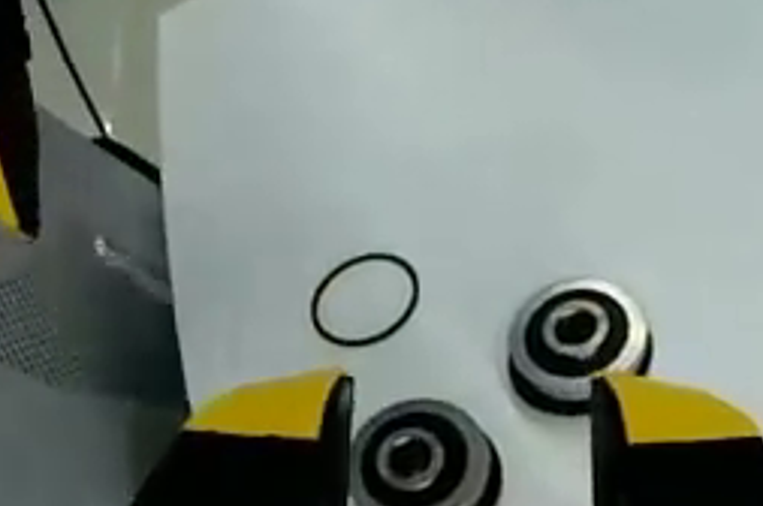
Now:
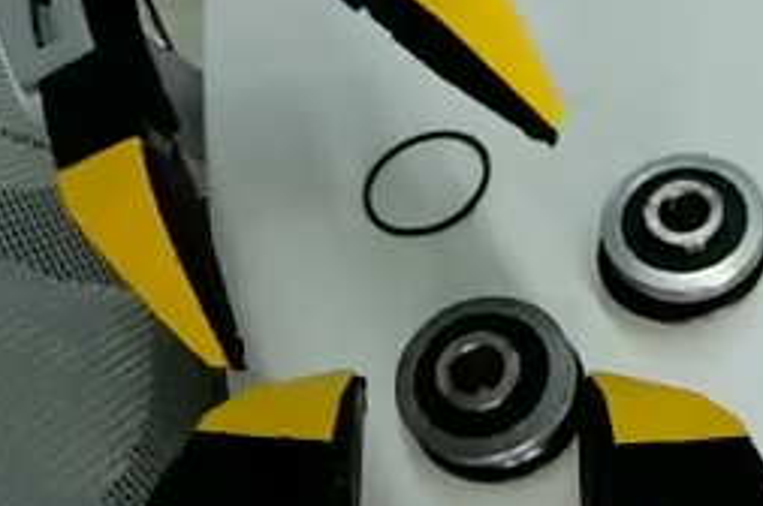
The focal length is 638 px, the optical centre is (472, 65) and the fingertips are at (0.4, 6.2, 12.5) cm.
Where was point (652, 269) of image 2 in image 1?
[551, 375]
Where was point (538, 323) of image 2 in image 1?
[459, 420]
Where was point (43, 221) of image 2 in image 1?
[30, 326]
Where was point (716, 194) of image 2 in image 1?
[603, 311]
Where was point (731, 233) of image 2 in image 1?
[615, 342]
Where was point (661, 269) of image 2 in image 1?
[558, 375]
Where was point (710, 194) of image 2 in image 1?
[598, 311]
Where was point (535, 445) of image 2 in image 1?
out of view
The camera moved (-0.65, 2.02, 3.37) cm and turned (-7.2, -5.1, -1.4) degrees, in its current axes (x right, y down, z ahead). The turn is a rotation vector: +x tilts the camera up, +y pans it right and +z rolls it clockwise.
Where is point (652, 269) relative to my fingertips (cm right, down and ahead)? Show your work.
In image 1: (551, 375)
Lens distortion: too large to triangulate
Depth ~ 13.9 cm
Right of the camera ~ 4.2 cm
Down from the camera ~ 4.8 cm
Offset = (right, down, depth) - fingertips = (4.2, 4.8, 13.9) - (0.4, 6.2, 12.5) = (3.8, -1.4, 1.4) cm
Between the fingers? maybe
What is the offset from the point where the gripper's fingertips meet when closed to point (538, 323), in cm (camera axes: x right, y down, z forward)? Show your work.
In image 1: (459, 420)
Lens distortion: too large to triangulate
Depth ~ 13.6 cm
Right of the camera ~ 1.5 cm
Down from the camera ~ 5.9 cm
Offset = (right, down, depth) - fingertips = (1.5, 5.9, 13.6) - (0.4, 6.2, 12.5) = (1.1, -0.3, 1.1) cm
Between the fingers? maybe
